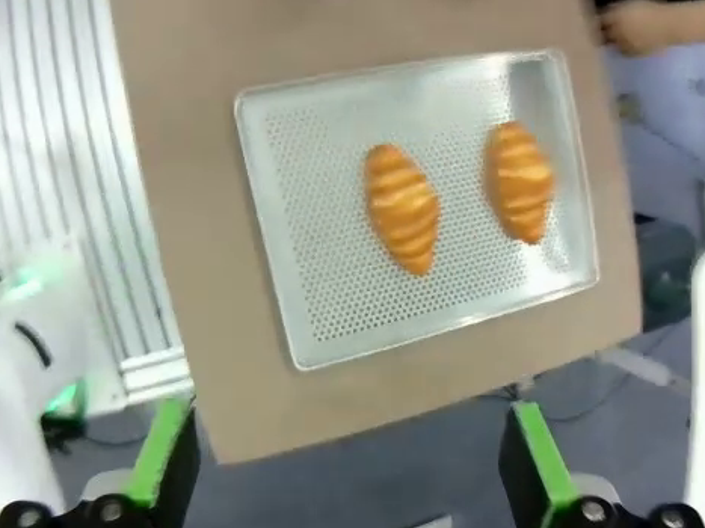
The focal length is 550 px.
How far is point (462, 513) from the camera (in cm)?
170.7
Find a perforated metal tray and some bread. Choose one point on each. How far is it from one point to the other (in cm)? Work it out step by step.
Perforated metal tray: pixel (350, 305), depth ~ 59.9 cm
Bread: pixel (402, 202), depth ~ 55.6 cm
Offset in the image plane ~ 12.1 cm
Depth offset = 59.9 - 55.6 = 4.3 cm
Total distance = sqrt(offset in the image plane**2 + depth offset**2) = sqrt(12.1**2 + 4.3**2) = 12.8 cm
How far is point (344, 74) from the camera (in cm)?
56.7
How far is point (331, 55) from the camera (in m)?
0.57
